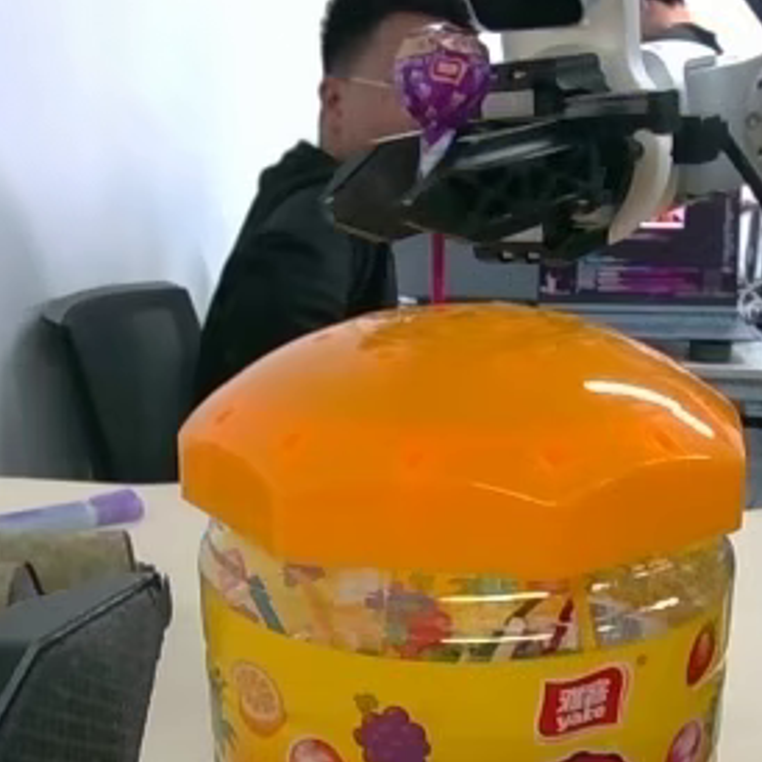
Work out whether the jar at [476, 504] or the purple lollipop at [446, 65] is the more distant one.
purple lollipop
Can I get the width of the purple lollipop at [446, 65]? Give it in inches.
1.1
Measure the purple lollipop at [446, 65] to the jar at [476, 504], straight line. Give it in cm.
16.6
